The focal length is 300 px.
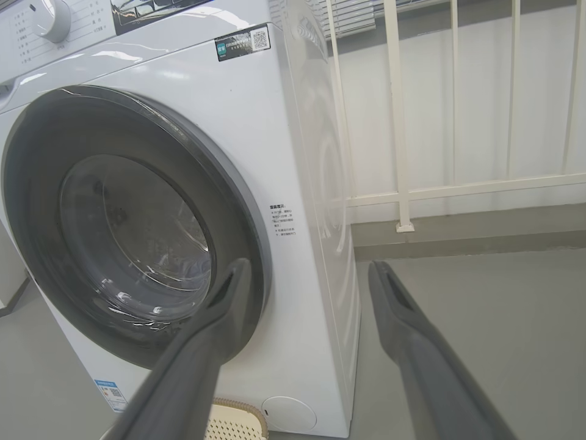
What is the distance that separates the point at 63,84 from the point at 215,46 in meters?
0.24

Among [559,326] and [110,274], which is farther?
[559,326]

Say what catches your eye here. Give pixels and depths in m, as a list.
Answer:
- white railing [398,122]: 1.216 m

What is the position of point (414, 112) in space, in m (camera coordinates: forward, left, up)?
(1.254, -0.497, 0.440)

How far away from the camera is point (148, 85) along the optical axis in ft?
1.29

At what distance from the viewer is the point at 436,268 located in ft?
3.54

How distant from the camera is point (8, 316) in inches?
55.55

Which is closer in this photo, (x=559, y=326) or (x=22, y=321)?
(x=559, y=326)

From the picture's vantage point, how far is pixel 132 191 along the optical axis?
1.694ft

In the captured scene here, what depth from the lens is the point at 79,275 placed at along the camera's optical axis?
548 mm

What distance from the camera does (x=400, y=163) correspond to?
1.25 metres

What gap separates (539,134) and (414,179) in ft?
1.57

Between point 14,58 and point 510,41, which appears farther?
point 510,41

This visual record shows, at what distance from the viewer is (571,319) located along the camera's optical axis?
2.360 feet

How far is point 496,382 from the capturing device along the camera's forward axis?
23.62 inches

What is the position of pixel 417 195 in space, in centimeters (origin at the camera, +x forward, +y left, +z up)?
(125.6, -52.1, 10.3)

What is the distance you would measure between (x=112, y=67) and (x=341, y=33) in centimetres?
113.4

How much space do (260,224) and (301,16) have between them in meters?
0.33
